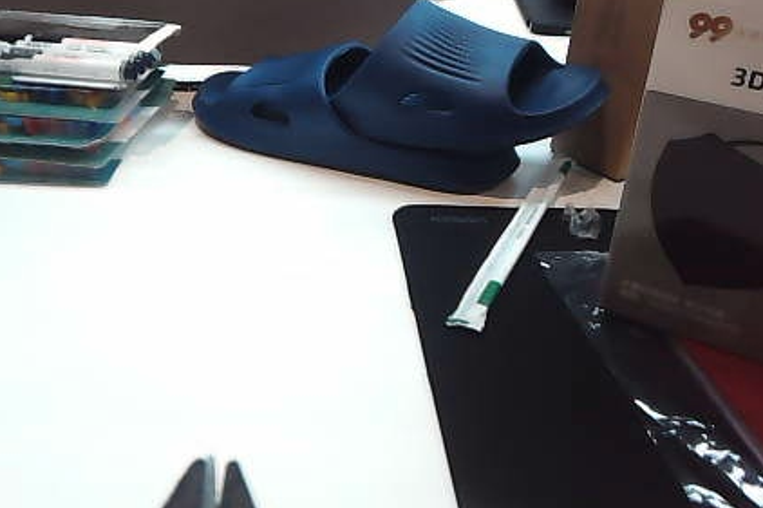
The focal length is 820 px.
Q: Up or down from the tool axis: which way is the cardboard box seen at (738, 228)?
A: You'd move down.
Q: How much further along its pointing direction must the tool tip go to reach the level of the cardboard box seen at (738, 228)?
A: 25.0 centimetres ahead.
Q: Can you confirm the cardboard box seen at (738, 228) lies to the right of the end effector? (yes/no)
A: Yes.
